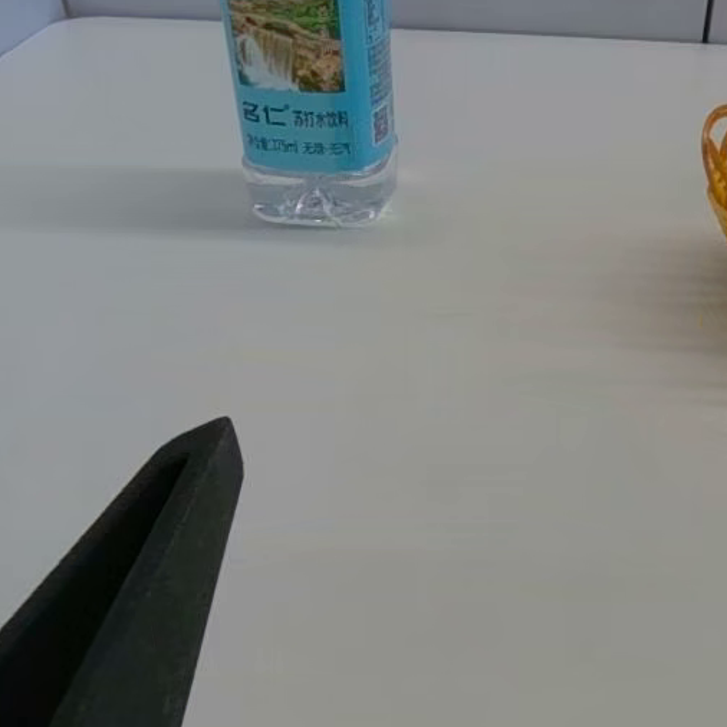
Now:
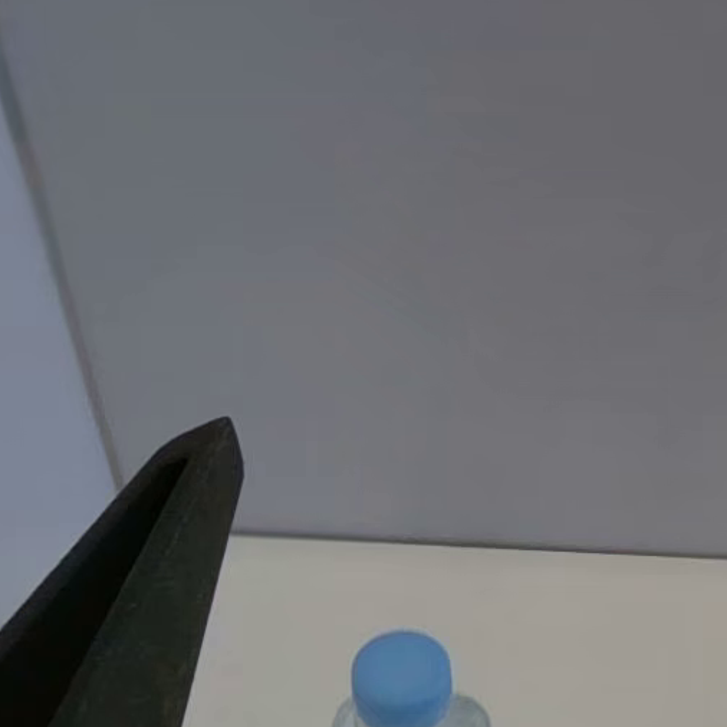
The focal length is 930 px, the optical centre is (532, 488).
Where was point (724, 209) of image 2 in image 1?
out of view
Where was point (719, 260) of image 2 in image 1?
out of view
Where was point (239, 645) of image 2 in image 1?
[163, 71]
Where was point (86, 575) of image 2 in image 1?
on the gripper
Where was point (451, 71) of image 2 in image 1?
out of view
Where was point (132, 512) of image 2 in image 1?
on the gripper
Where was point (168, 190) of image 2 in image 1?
out of view
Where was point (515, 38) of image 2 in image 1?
out of view
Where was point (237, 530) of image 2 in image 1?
[171, 14]
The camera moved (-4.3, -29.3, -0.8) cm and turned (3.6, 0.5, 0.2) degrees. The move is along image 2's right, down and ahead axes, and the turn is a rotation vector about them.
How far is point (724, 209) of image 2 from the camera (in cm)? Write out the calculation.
In image 1: out of view, so can't triangulate
Depth by eye ~ 46.8 cm
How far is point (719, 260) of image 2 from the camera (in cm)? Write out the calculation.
In image 1: out of view, so can't triangulate
Depth by eye ~ 48.6 cm
